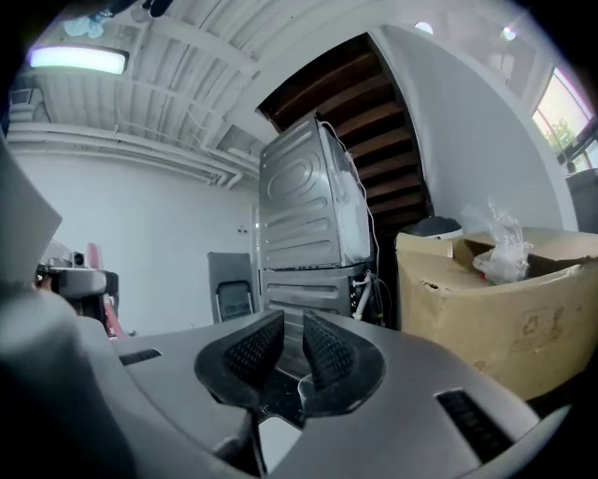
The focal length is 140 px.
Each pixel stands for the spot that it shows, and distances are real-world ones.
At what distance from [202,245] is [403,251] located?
2.105 metres

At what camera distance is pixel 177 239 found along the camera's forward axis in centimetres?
145.9

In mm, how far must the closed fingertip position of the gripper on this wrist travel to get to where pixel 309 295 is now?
517

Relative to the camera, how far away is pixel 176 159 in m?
1.324

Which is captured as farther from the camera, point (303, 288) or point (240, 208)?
point (240, 208)

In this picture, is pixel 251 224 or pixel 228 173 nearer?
pixel 228 173

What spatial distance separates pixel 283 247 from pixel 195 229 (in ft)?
5.405

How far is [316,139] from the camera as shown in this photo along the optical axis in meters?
0.621

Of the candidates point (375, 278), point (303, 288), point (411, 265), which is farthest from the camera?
point (375, 278)

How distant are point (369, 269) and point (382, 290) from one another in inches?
14.15

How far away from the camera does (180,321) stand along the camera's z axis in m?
1.253

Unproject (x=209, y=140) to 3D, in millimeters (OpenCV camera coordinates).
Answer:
(-1012, -1124, 1270)

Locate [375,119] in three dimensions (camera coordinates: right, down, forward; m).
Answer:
(0.716, -1.117, 0.987)

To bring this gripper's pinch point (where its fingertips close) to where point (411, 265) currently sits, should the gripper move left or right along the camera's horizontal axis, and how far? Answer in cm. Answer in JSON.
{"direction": "right", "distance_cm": 31.2}

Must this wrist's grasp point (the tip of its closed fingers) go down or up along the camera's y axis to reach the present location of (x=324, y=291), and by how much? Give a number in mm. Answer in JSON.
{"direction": "down", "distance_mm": 157}

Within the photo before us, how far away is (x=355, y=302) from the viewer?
49.3 centimetres

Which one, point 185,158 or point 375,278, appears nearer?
point 375,278

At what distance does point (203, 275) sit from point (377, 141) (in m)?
2.566

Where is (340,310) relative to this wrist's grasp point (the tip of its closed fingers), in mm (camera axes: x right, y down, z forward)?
(168, 217, 387)

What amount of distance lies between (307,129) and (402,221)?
6.048ft

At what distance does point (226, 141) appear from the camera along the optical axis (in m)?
1.629

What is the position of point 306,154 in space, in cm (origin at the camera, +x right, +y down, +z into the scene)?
(3.9, -42.5, 65.2)

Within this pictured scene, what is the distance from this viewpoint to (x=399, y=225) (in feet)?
5.935

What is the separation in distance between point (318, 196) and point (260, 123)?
1.328 m

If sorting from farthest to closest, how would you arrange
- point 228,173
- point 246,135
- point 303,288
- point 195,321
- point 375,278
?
point 228,173 > point 246,135 > point 195,321 > point 375,278 > point 303,288

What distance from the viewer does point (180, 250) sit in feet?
4.828

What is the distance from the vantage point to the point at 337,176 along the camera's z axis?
2.048ft
